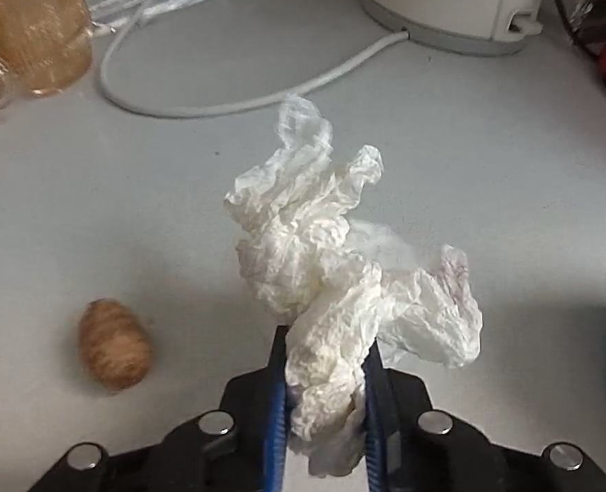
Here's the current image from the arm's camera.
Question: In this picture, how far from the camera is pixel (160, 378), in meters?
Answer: I'd say 0.158 meters.

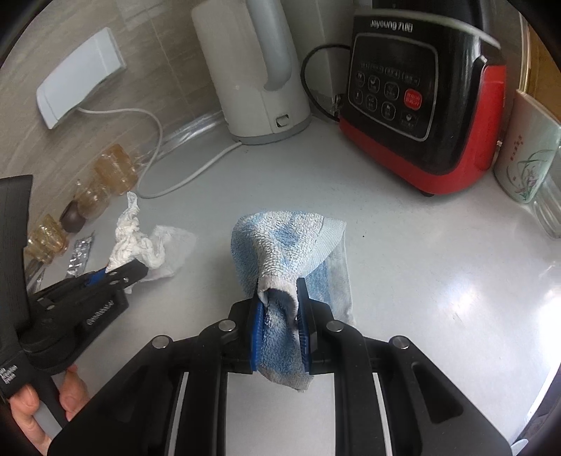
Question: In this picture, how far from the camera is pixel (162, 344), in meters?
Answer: I'd say 0.062 meters.

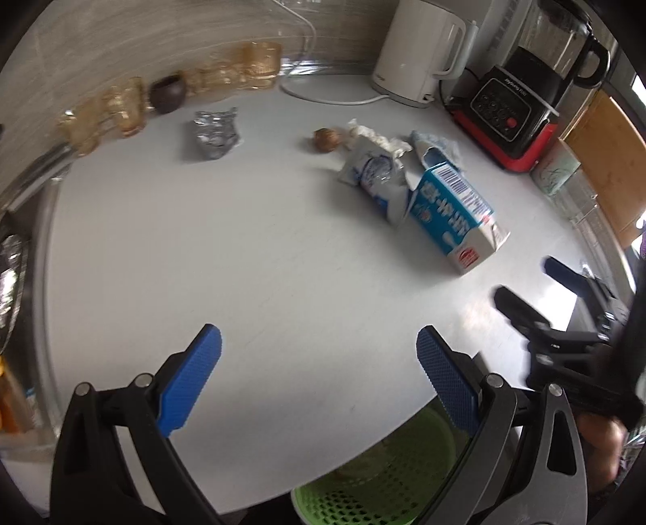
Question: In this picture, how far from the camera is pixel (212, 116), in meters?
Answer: I'd say 0.307 meters.

